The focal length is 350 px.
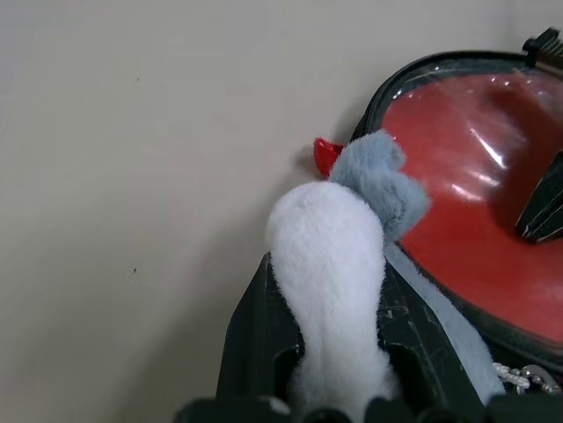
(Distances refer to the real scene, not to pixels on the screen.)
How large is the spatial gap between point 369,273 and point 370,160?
0.031 m

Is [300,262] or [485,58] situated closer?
[300,262]

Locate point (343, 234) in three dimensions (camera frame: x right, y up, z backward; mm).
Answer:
(11, -4, -64)

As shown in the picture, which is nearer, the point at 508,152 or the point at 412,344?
the point at 412,344

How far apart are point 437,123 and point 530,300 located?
0.258 feet

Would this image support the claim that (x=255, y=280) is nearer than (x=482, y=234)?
Yes

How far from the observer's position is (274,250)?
0.070 meters

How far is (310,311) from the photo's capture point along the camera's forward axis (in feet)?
0.200

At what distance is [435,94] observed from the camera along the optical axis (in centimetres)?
15.9

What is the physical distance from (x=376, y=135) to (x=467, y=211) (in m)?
0.070

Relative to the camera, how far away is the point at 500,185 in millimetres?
140

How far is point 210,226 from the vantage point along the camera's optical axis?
13.3 centimetres

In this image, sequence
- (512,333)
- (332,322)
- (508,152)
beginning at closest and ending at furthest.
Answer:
1. (332,322)
2. (512,333)
3. (508,152)

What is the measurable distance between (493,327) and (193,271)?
0.315 ft

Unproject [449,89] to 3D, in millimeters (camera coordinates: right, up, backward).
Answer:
(79, 58, -162)

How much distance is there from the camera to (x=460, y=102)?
0.160 metres

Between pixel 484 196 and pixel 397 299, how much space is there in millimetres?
93

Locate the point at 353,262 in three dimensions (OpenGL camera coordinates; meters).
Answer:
(0.013, -0.009, -0.062)

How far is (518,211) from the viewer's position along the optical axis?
13.3 cm

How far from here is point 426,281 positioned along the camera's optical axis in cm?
10.2

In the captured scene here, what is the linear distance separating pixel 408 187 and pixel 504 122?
11.2 cm

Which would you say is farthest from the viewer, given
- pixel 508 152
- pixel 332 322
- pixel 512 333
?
pixel 508 152

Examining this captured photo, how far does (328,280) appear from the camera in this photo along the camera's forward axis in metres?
0.061
